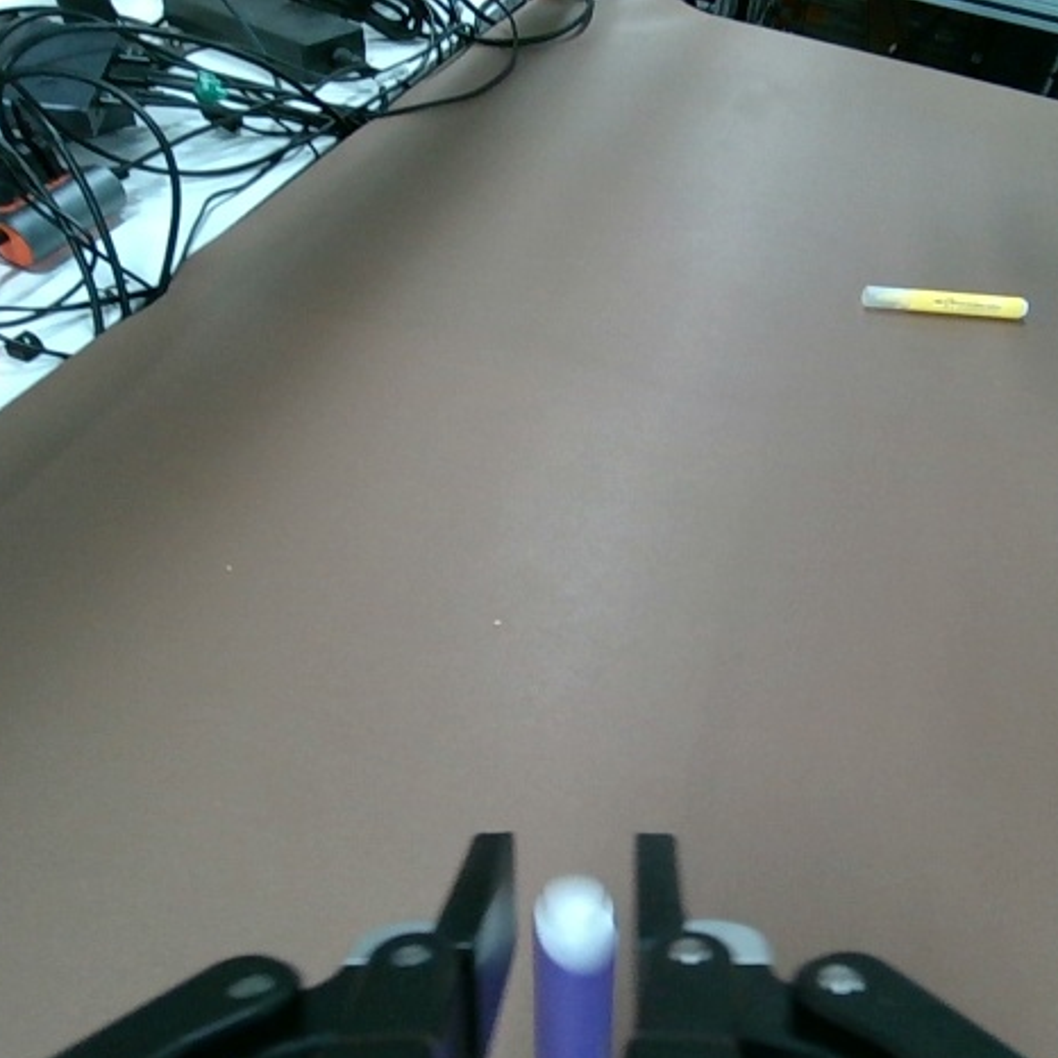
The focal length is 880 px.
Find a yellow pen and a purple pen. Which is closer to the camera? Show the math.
Yellow pen: at (979, 305), depth ≈ 67.8 cm
Purple pen: at (571, 911), depth ≈ 14.0 cm
Comparison: 14.0 < 67.8
Closer: purple pen
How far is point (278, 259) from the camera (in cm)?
61.8
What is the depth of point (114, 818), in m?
0.337
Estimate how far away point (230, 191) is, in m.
0.672
